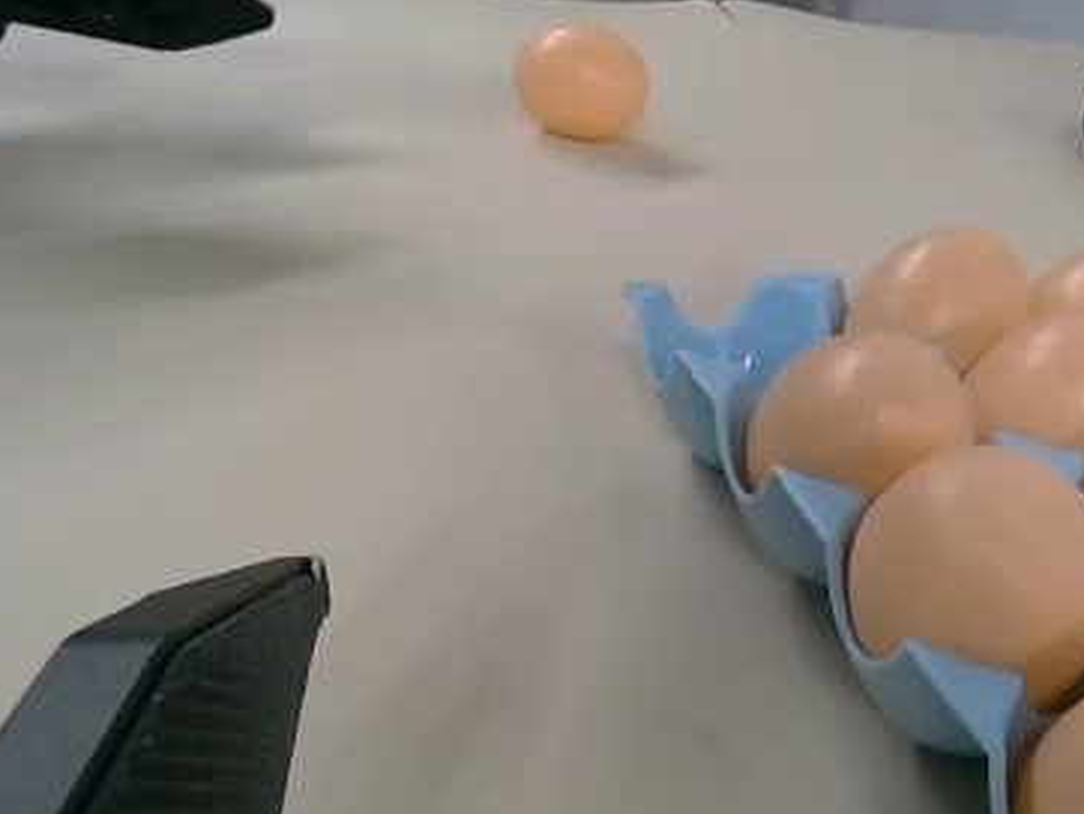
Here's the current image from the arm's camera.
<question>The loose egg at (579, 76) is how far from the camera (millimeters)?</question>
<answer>435 millimeters</answer>
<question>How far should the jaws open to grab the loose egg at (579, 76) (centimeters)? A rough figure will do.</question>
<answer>5 centimeters</answer>
